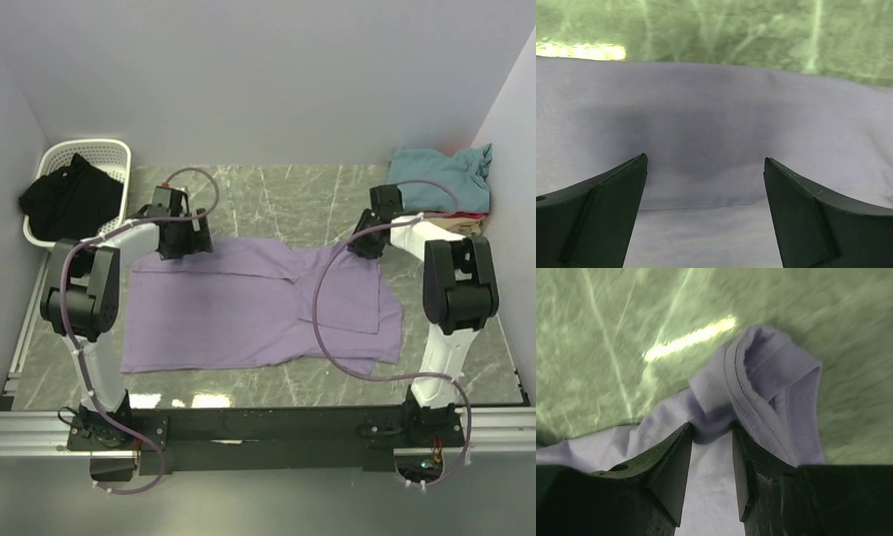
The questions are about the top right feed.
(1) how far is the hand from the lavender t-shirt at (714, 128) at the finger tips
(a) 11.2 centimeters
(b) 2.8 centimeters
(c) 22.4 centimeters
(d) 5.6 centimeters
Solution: b
